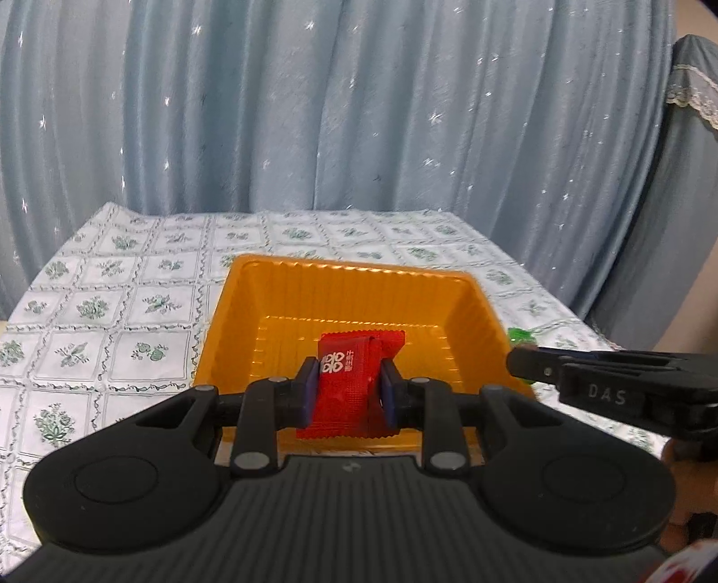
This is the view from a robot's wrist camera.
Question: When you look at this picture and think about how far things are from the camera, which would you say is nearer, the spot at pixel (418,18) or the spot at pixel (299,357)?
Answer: spot at pixel (299,357)

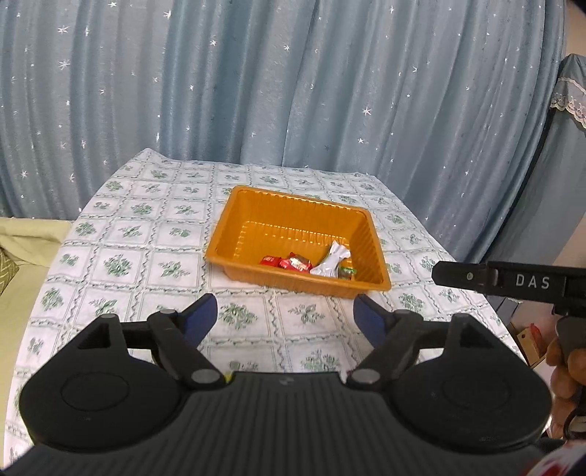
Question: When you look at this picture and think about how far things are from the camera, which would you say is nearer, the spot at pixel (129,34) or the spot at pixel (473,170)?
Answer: spot at pixel (129,34)

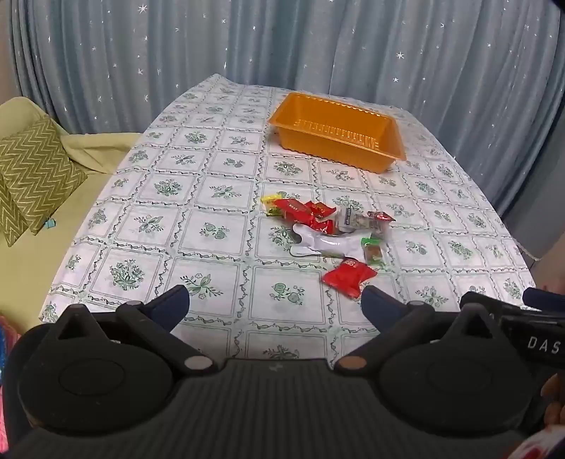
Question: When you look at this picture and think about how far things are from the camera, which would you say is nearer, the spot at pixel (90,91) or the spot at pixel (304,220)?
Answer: spot at pixel (304,220)

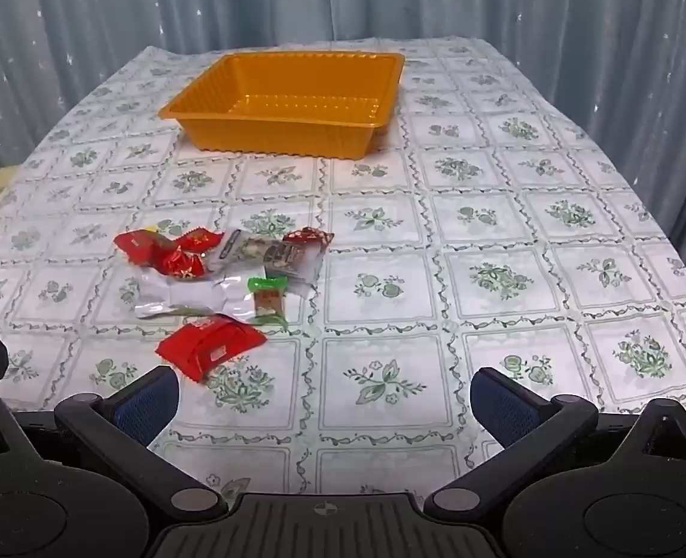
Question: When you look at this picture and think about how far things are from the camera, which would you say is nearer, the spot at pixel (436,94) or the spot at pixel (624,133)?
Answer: spot at pixel (436,94)

